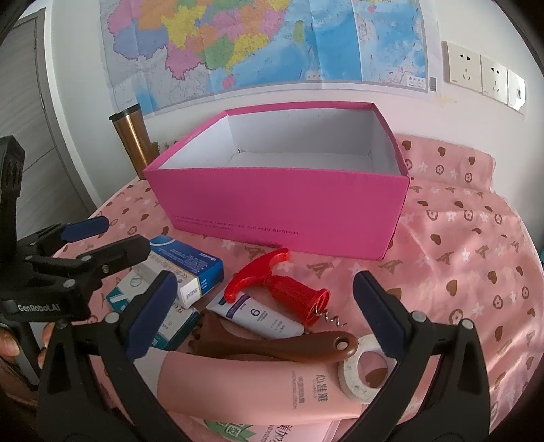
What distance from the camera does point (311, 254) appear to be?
225 millimetres

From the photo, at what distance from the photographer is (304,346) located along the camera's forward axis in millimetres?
121

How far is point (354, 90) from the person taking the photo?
31.0 centimetres

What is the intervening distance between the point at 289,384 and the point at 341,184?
15.0cm

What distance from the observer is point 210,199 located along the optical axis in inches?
8.71

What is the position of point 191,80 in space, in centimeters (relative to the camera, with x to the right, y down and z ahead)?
(-17.6, -32.3, 41.1)

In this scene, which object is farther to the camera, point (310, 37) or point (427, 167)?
point (427, 167)

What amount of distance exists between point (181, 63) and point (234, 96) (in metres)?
0.178

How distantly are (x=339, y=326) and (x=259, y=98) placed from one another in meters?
0.421

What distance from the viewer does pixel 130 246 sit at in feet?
0.374

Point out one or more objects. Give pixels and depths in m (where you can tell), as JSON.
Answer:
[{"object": "small white tube", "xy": [262, 316], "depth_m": 0.159}, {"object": "brown back scratcher", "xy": [272, 343], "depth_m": 0.133}, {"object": "red corkscrew", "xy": [282, 286], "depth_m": 0.174}, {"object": "open pink box", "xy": [279, 204], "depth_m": 0.192}, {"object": "pink lotion tube", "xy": [245, 384], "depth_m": 0.100}, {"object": "pink patterned cloth", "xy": [476, 272]}]

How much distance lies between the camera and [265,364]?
11.7 centimetres

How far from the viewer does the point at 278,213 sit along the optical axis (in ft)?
0.654

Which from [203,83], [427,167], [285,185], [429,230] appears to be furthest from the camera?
[203,83]

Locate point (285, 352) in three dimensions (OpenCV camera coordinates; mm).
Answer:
(15, 98, 125)

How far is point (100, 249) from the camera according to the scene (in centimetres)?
9.5

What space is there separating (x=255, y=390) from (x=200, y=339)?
0.069m

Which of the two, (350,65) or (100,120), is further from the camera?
(100,120)
